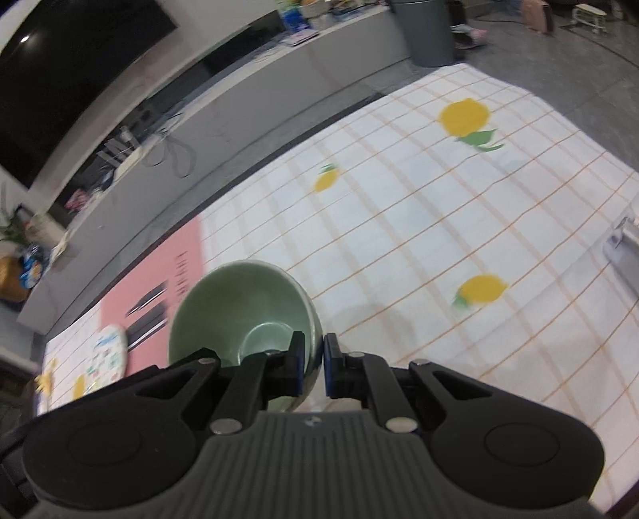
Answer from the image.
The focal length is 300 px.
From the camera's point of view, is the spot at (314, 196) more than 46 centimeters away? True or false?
False.
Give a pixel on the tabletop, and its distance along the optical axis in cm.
(439, 223), 27.0 centimeters
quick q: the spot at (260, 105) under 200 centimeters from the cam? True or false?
True.
